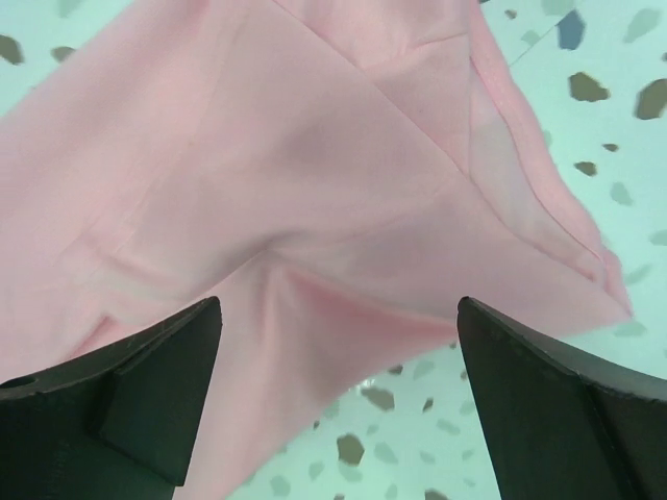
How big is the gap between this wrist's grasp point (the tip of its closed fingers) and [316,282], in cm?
6.2

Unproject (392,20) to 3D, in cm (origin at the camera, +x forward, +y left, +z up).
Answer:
(18.0, -2.2, 10.4)

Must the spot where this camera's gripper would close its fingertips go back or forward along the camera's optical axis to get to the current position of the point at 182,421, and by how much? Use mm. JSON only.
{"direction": "back", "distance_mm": 36}

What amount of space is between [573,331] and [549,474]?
15.0 centimetres

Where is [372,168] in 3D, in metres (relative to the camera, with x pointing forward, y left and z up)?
(0.196, -0.015, 0.042)

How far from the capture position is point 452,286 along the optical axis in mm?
208

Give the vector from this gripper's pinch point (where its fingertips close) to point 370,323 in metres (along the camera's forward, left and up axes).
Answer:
(0.065, -0.016, -0.017)

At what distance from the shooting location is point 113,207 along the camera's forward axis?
20.6 centimetres

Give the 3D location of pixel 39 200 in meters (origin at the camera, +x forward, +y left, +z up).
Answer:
(0.207, 0.155, 0.029)

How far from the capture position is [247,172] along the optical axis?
0.653 feet

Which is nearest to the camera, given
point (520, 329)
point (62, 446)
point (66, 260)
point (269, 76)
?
point (62, 446)

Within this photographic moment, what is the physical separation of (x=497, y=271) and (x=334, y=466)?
0.15 meters

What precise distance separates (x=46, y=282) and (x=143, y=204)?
7.3cm

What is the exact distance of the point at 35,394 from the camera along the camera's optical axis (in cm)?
6.1

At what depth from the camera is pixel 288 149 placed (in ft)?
0.64

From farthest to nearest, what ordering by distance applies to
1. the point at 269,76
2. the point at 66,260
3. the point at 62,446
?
the point at 66,260 > the point at 269,76 > the point at 62,446

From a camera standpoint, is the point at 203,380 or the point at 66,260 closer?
the point at 203,380

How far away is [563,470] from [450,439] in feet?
0.55

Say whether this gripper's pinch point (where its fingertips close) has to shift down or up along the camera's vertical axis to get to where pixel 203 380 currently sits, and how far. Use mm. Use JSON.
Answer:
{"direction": "down", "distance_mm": 22}

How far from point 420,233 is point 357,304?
4.8cm

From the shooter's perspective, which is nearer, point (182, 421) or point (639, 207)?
point (182, 421)

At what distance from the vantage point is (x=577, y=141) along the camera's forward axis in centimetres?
18.9

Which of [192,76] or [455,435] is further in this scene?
[455,435]

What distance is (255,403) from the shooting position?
0.757 feet

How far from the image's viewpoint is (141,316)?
0.22m

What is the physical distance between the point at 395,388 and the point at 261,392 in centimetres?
7.5

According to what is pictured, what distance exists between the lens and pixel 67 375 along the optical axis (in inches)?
3.04
